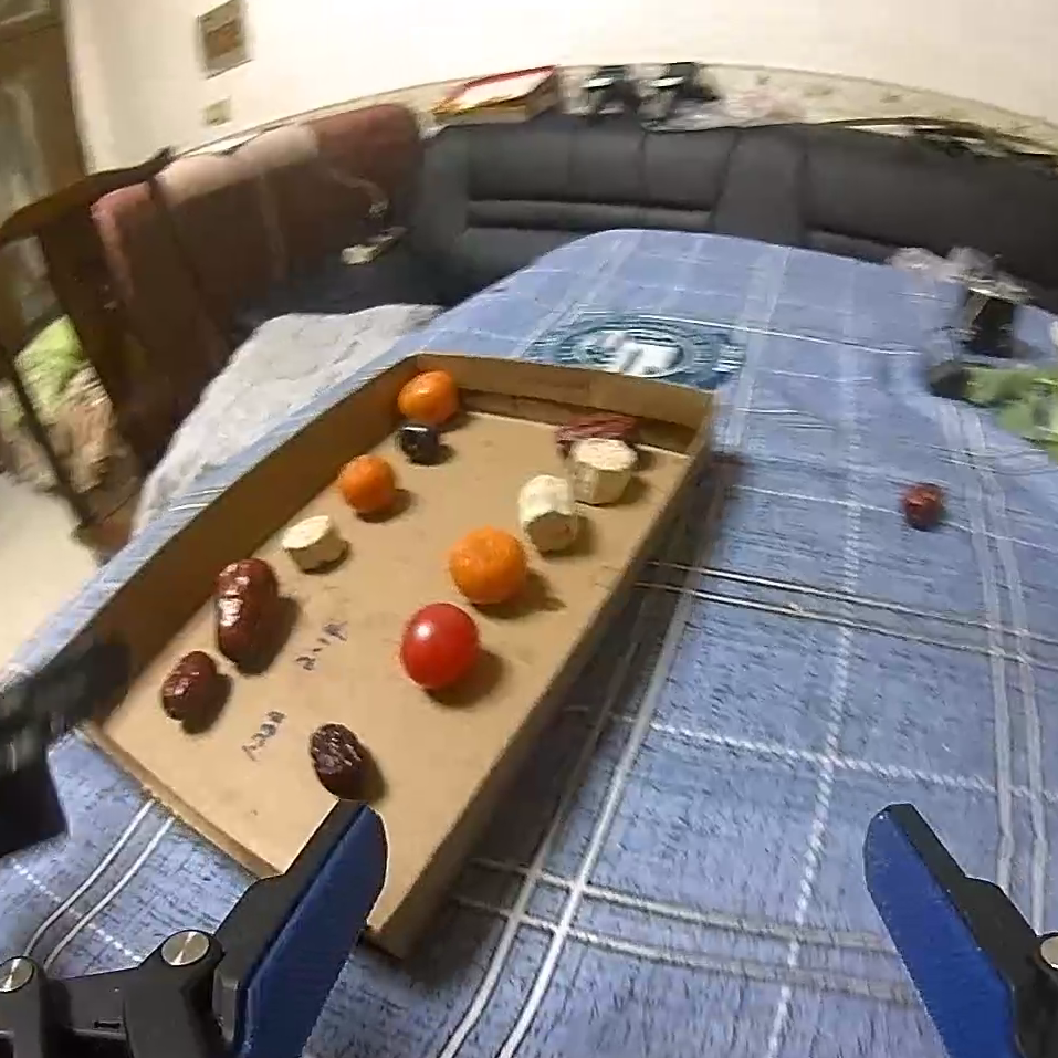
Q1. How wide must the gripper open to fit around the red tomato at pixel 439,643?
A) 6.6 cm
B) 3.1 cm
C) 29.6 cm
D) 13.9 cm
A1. B

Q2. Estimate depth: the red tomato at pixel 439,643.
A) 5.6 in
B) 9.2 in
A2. B

